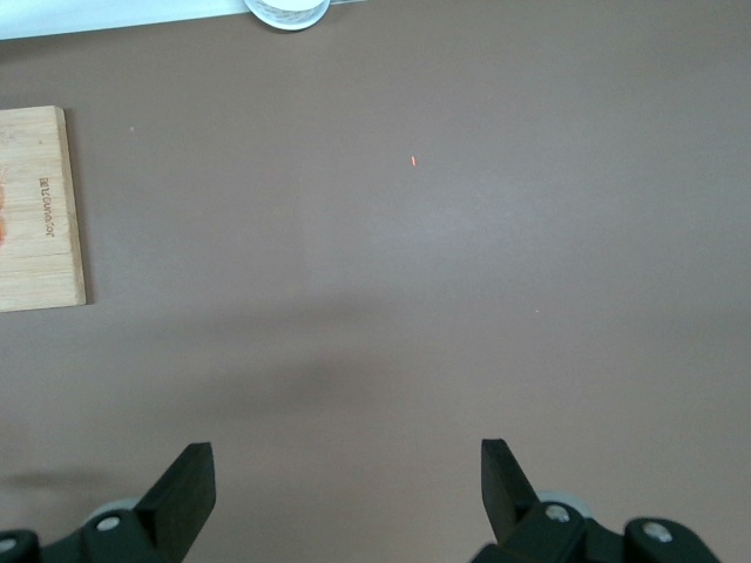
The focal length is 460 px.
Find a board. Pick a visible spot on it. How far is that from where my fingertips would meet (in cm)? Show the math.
Where the fingertips would meet: pixel (348, 448), depth ≈ 16.4 cm
Board: pixel (40, 246), depth ≈ 53.4 cm
Ahead = object depth − fingertip depth = 53.4 − 16.4 = 37.0 cm
Right of the fingertips ≈ -39.1 cm
Down from the fingertips ≈ -10.3 cm
Distance = √(ahead² + right² + down²) = √(37.0² + (-39.1)² + (-10.3)²) = 54.8 cm
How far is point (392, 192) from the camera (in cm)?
54.0
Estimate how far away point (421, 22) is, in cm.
53.0
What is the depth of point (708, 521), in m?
0.544
